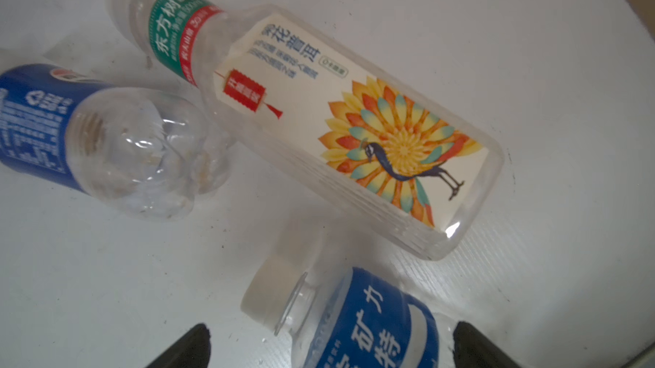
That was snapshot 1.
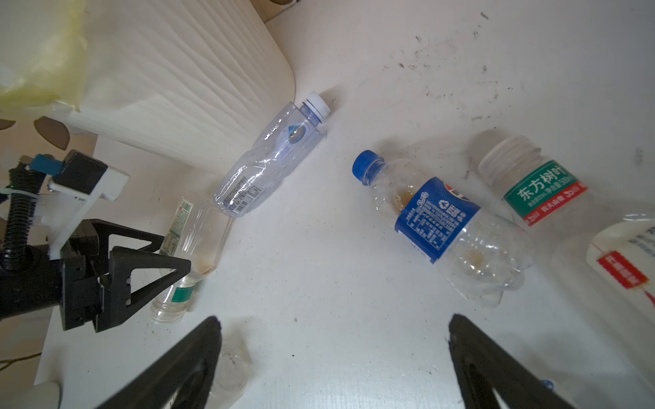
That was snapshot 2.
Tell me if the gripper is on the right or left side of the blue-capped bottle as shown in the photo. left
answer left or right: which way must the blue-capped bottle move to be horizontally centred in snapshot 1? right
